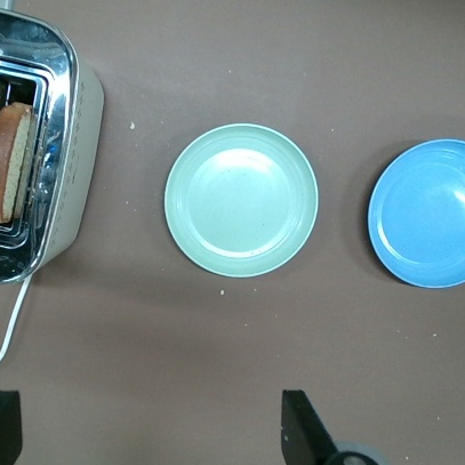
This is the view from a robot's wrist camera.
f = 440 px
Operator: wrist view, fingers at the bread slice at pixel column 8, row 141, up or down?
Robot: up
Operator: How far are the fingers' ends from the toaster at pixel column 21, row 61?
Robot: 337 millimeters
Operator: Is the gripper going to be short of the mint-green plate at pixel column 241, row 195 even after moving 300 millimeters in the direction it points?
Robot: yes
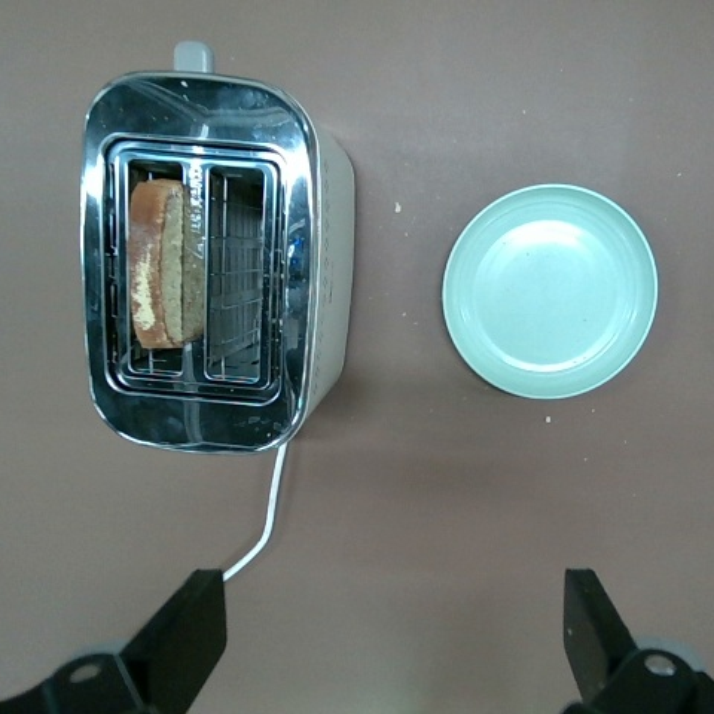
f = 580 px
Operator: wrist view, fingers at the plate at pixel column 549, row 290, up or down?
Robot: up
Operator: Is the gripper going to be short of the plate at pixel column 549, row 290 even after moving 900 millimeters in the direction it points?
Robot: no
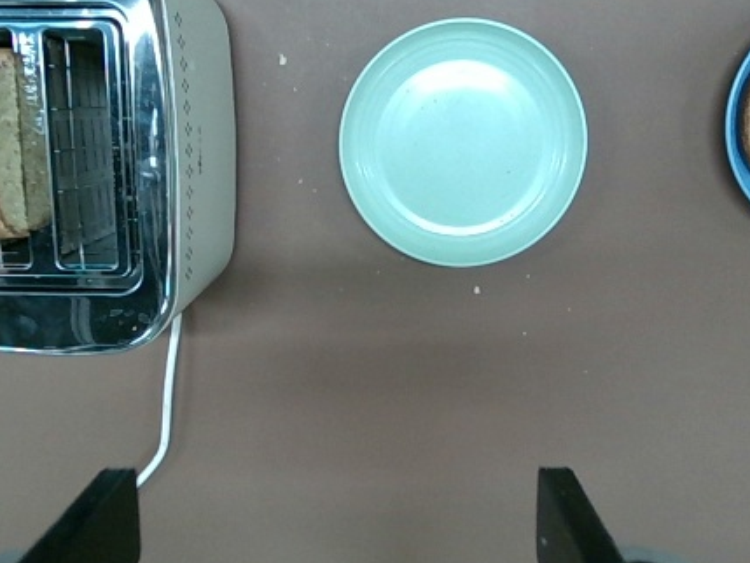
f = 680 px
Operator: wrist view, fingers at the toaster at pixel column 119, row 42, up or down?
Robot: up
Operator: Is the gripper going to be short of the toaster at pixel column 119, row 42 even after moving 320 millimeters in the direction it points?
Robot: no
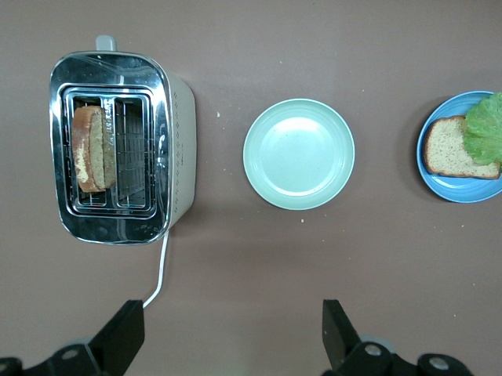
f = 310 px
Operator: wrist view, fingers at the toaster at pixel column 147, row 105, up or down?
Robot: up
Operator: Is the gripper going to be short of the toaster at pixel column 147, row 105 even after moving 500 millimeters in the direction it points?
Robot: no
